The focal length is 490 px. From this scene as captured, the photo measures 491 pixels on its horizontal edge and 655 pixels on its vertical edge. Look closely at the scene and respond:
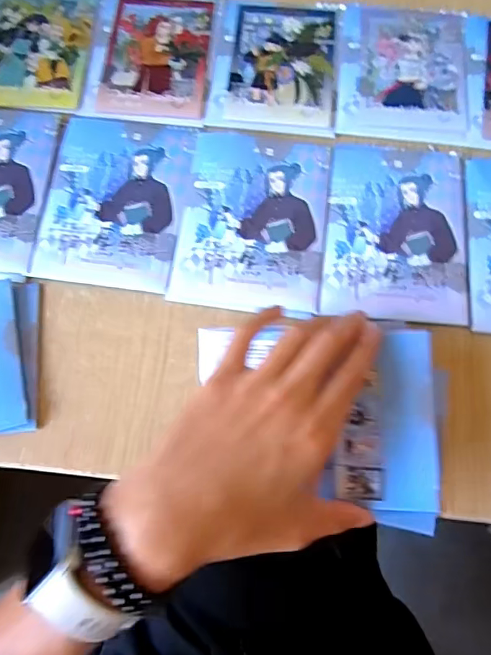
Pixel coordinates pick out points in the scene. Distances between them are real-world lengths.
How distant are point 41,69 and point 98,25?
0.066m

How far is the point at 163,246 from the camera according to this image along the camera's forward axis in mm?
371

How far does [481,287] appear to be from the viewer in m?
0.358

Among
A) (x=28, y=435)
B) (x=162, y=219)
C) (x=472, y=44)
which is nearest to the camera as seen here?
(x=28, y=435)

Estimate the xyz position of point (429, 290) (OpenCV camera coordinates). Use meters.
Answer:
(0.132, -0.027, 0.355)

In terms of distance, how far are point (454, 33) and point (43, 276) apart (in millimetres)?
404

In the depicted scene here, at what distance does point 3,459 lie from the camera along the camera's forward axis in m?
0.335

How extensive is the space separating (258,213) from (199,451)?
0.201 metres

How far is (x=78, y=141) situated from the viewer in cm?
39.9

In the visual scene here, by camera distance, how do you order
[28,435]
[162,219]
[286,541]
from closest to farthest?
[286,541] < [28,435] < [162,219]

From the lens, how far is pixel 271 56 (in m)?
0.428

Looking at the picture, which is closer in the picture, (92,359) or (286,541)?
(286,541)

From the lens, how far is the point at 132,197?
0.384 metres

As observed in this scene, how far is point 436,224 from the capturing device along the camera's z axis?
1.220 ft

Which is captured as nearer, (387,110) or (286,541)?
(286,541)

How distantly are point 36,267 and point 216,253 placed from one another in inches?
5.27

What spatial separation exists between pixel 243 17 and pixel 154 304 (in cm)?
27.6

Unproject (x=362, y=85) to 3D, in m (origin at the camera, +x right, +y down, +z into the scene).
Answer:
(0.099, -0.204, 0.418)

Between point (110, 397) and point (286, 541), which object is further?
point (110, 397)

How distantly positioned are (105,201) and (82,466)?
7.74 inches

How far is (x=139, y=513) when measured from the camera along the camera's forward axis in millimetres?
229

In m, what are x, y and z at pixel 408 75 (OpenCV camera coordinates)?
(0.138, -0.214, 0.419)

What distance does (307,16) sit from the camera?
1.445 feet
